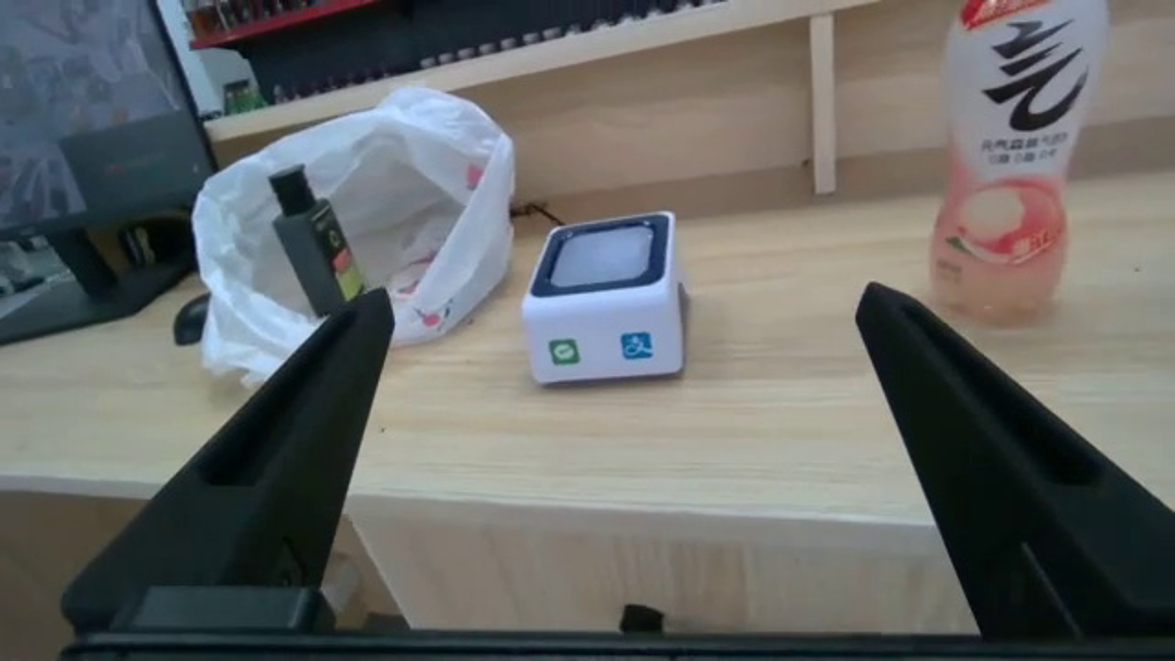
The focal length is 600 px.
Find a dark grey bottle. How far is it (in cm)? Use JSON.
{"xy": [313, 239], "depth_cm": 54.1}
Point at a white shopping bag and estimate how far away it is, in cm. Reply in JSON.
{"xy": [414, 212], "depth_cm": 70.9}
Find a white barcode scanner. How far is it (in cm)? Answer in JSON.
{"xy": [608, 300], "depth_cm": 35.5}
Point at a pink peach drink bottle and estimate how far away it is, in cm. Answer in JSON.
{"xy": [1016, 156], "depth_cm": 29.7}
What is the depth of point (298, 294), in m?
0.616
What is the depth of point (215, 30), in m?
2.046
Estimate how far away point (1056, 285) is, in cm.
34.3
